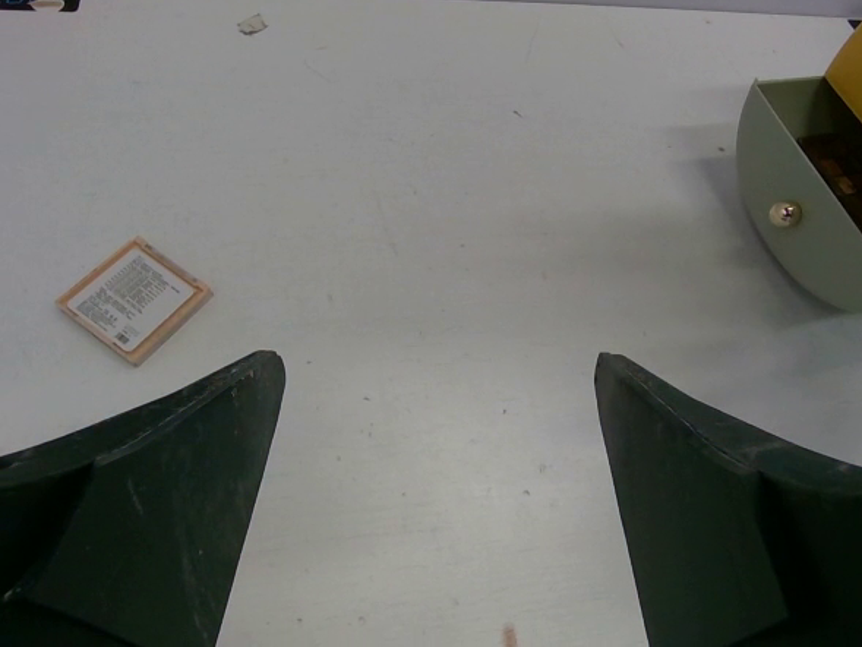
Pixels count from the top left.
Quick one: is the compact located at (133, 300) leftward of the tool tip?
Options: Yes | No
Yes
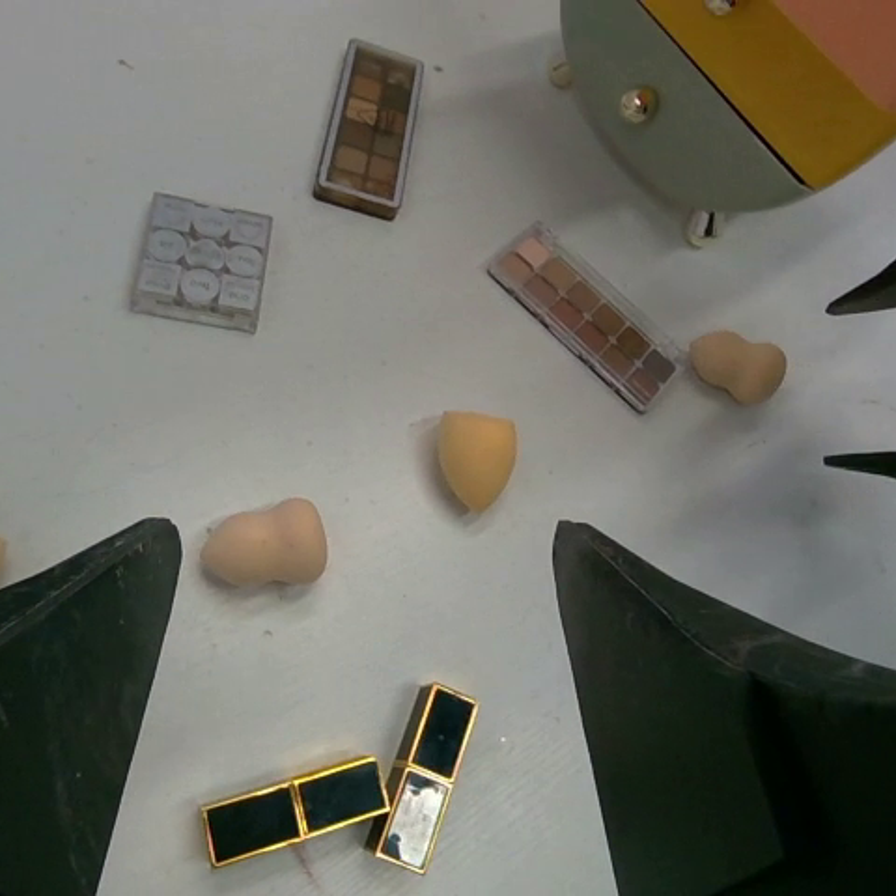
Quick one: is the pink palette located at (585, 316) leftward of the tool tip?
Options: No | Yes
No
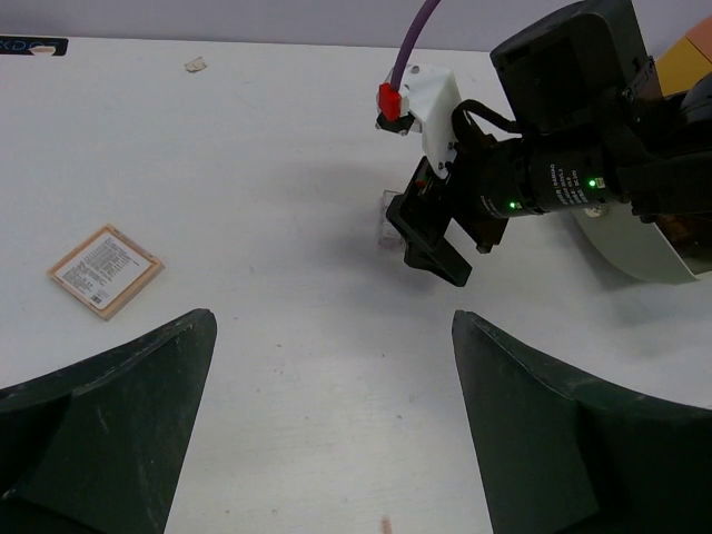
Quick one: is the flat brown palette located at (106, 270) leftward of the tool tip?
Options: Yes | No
Yes
